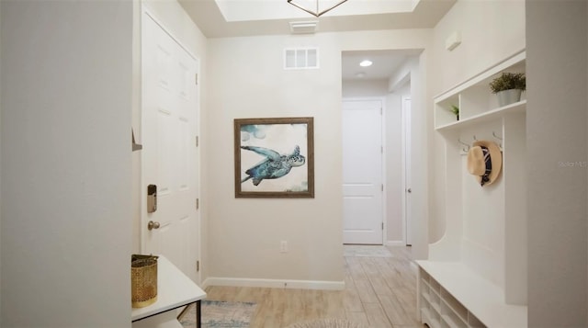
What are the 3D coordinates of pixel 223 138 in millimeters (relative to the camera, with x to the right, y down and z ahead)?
(-752, -275, 2838)

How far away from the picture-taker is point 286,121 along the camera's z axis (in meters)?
2.77

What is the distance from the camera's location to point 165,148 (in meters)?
2.01

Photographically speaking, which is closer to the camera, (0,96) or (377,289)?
(0,96)

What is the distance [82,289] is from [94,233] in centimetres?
15

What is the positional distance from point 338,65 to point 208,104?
1.44 metres

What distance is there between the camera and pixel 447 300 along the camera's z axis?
1755mm

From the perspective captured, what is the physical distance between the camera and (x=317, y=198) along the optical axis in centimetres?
276

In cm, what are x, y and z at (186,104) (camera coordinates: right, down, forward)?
(-96, -53, 237)

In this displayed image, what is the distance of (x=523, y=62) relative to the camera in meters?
1.28

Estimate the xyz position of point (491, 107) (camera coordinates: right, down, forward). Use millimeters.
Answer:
(1319, -381, 1775)

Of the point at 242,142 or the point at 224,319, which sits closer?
the point at 224,319

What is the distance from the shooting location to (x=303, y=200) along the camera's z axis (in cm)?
277

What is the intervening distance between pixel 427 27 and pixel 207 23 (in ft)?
7.15

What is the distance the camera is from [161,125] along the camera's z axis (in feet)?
6.39

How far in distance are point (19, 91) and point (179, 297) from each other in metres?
0.84

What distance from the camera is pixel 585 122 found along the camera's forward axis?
723mm

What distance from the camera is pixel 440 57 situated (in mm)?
2559

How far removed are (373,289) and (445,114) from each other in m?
1.84

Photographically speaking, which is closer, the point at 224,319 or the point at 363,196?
the point at 224,319

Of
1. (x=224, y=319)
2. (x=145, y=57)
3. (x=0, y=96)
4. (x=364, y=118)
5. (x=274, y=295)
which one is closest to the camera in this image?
(x=0, y=96)

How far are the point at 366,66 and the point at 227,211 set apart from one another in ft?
9.00

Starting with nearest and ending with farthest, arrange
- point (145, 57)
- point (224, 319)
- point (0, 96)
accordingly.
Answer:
point (0, 96) → point (145, 57) → point (224, 319)
